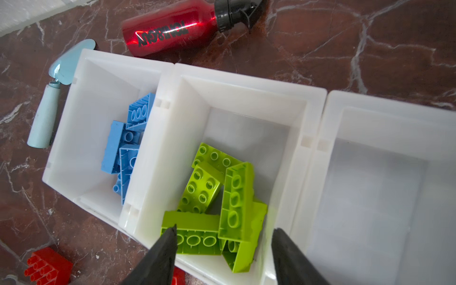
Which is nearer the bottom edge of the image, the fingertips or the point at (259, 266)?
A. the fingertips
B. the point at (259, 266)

B

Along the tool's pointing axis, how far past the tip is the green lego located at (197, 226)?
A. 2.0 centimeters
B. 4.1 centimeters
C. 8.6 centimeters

B

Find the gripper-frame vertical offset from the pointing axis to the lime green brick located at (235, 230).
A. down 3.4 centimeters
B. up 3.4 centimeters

A

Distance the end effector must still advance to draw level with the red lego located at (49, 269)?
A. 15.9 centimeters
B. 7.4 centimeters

B

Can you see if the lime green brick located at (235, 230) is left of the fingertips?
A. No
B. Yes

A

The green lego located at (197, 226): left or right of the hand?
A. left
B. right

A

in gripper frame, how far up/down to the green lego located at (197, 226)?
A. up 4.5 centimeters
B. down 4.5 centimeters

B

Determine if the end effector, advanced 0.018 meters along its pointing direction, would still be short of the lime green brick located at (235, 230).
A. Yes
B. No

A

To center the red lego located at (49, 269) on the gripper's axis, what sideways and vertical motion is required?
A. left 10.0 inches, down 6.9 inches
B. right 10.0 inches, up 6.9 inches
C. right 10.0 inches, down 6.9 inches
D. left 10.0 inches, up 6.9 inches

A

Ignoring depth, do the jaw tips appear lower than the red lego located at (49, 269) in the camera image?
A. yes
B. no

B

